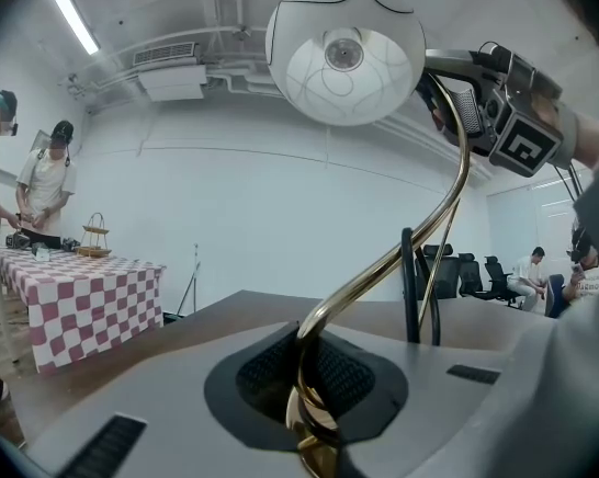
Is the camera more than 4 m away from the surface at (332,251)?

nope

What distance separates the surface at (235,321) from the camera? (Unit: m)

~0.43 m

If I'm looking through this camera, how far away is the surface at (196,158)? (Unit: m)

~1.73 m

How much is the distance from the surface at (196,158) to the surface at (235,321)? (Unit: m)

~2.09 m

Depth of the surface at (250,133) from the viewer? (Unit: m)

~1.86 m

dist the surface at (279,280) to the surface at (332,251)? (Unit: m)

~0.72 m

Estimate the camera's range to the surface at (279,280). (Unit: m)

~1.85 m

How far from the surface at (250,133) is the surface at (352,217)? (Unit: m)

~1.71 m

